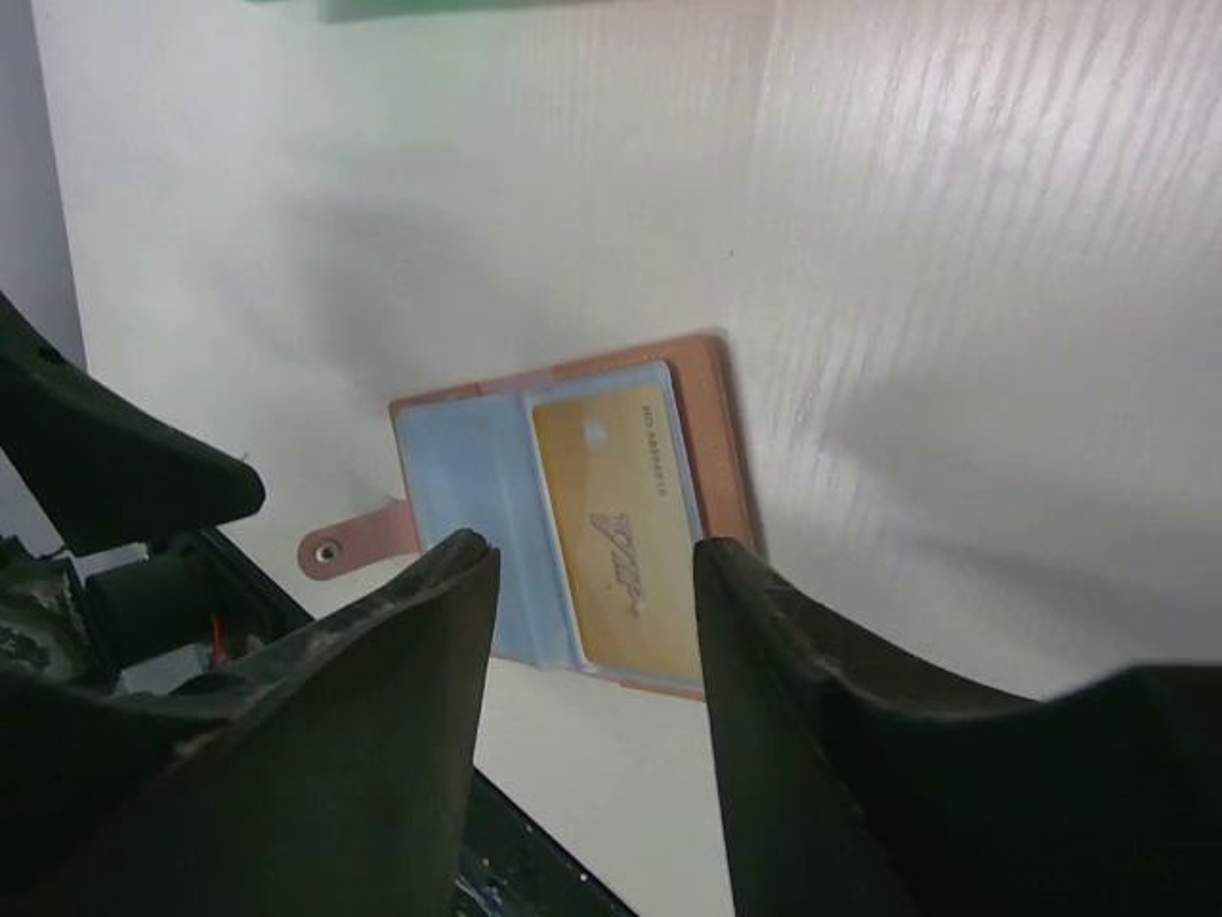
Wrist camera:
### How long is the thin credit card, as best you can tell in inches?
3.4 inches

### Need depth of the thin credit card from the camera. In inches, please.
8.7 inches

